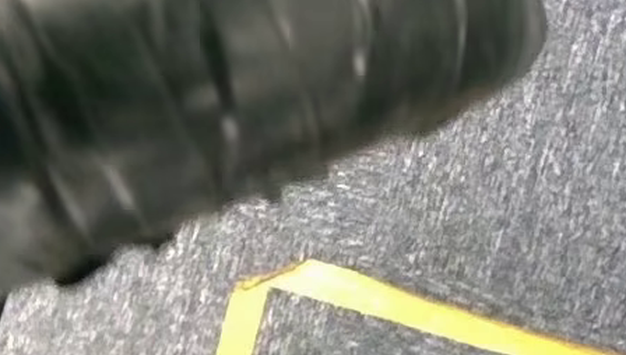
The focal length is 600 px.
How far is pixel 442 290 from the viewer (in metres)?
0.50

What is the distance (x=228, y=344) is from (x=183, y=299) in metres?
0.06

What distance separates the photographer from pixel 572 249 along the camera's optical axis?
18.79 inches

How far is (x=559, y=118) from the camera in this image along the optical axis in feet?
1.60

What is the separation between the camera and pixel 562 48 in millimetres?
492

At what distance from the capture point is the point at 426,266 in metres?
0.50

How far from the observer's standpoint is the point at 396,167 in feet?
1.68

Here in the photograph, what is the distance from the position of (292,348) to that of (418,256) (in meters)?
0.14

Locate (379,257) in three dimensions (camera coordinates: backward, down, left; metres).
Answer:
(-0.509, 0.069, -0.057)

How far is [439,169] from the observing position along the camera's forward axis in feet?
1.65

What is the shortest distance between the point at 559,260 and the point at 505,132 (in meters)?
0.12

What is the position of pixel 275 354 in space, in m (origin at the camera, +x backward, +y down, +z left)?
(-0.520, 0.156, 0.032)

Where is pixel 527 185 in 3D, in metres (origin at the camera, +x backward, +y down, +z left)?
(-0.489, 0.006, -0.177)

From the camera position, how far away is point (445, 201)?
50.1cm

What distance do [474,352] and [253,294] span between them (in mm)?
197

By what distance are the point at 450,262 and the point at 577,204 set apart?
0.11 metres

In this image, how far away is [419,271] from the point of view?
0.50 meters

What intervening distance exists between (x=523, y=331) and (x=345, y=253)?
0.532 ft
